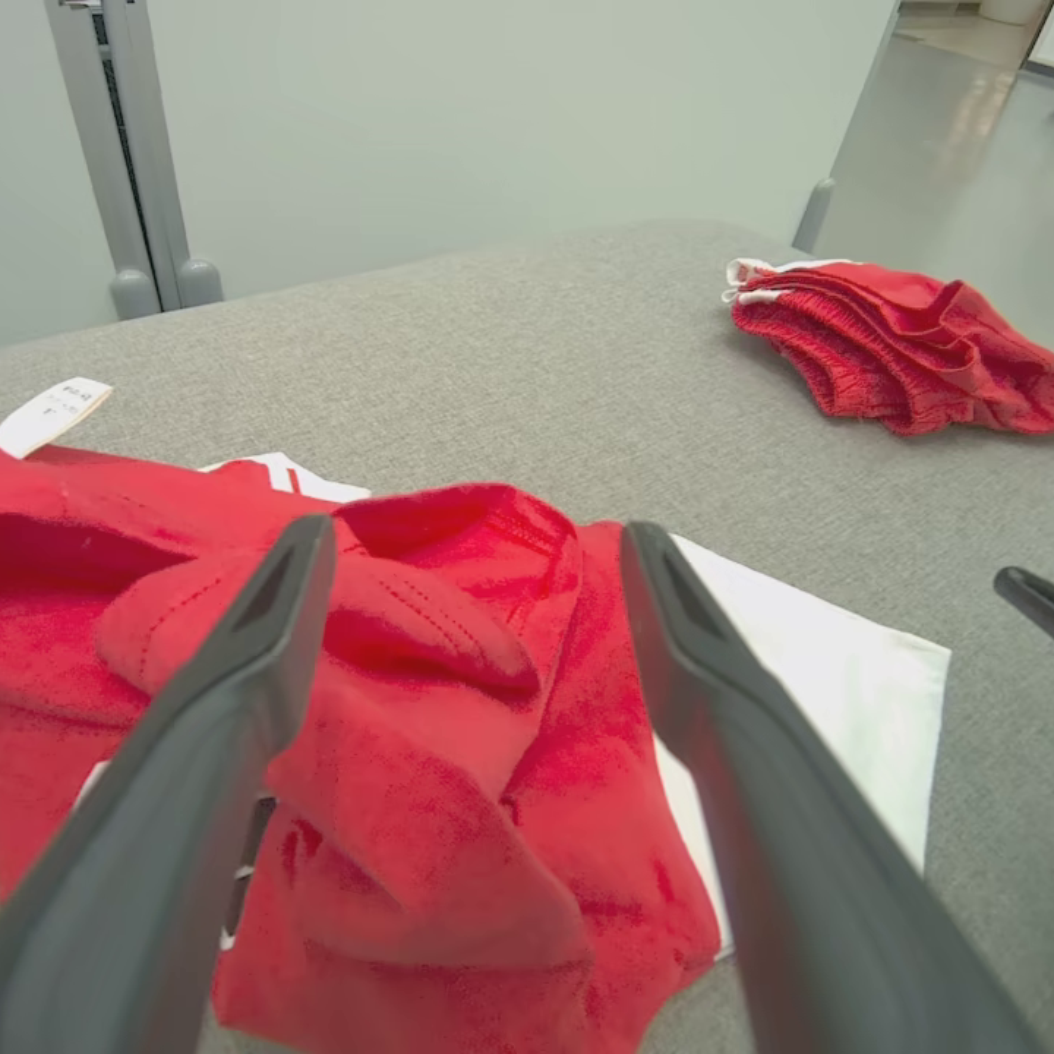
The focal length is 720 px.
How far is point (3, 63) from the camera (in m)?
0.554
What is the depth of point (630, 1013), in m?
0.174
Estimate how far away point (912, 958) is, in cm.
5.3
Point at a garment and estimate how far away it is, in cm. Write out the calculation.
Location: (914, 360)
Opposite edges: (898, 434), (928, 277)
Span in the image = √((928 − 898)² + (434 − 277)²) = 160 px
Actual span ≈ 7.9 cm
Depth = focal length × actual span ÷ span in the image = 720 × 7.9 ÷ 160 = 35.5 cm
